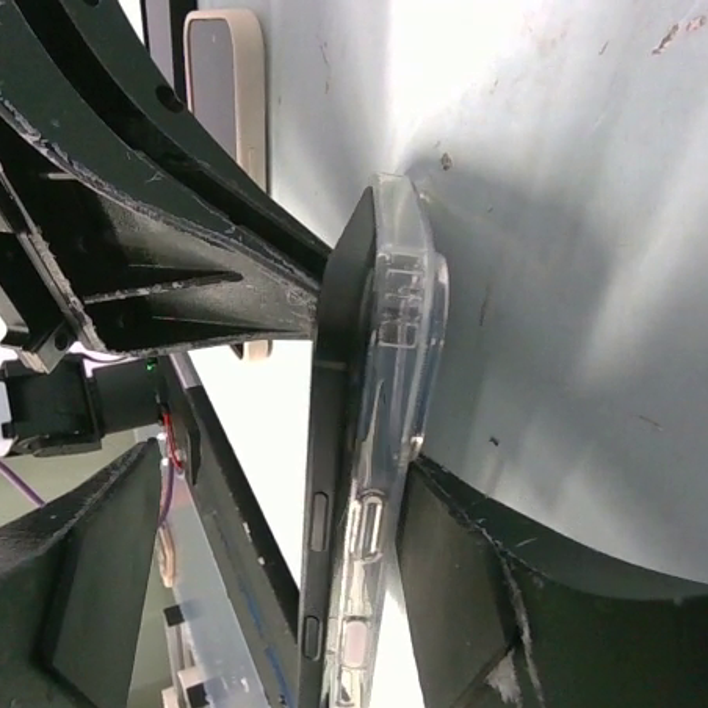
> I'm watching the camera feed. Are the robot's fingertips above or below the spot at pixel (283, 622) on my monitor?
Above
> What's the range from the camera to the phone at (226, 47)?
Around 0.231 m
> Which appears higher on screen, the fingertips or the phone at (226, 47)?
The phone at (226, 47)
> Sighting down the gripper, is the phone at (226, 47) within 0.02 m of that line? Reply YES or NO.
NO
